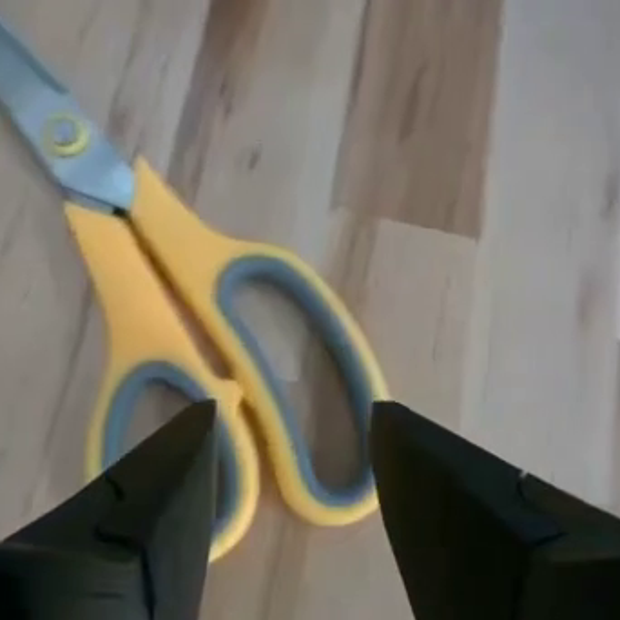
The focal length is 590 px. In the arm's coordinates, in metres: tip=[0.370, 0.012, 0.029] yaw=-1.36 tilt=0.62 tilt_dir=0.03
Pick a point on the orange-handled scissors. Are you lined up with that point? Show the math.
Orange-handled scissors: pixel (198, 376)
Where the gripper would land if it went straight down: (275, 431)
Gap right in the picture ~ -0.018 m
Gap up in the picture ~ 0.012 m
Picture right, in the arm's axes = (cos(yaw), sin(yaw)) = (cos(-1.36), sin(-1.36)) = (0.209, -0.978)
Picture up, in the arm's axes = (-sin(yaw), cos(yaw)) = (0.978, 0.209)
Move = gap right * picture right + gap up * picture up = -0.018 * (0.209, -0.978) + 0.012 * (0.978, 0.209) = (0.008, 0.020) m
Target = tip + move = (0.370, 0.012) + (0.008, 0.020) = (0.378, 0.032) m
Length of the move = sqrt(0.008**2 + 0.020**2) = 0.022 m
Lined up (within 0.02 m)? 0.022 >= 0.02, so no
